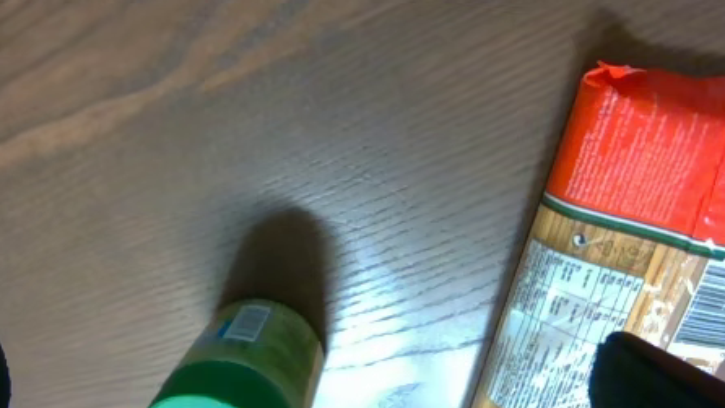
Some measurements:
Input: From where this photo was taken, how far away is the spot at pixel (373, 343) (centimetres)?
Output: 28.1 centimetres
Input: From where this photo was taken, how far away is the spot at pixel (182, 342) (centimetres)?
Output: 29.8 centimetres
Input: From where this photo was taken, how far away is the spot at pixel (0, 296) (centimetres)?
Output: 30.7 centimetres
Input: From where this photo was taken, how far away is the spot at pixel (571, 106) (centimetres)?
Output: 23.1 centimetres
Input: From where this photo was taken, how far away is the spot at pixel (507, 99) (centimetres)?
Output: 23.4 centimetres
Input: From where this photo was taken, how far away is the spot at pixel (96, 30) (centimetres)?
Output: 24.6 centimetres
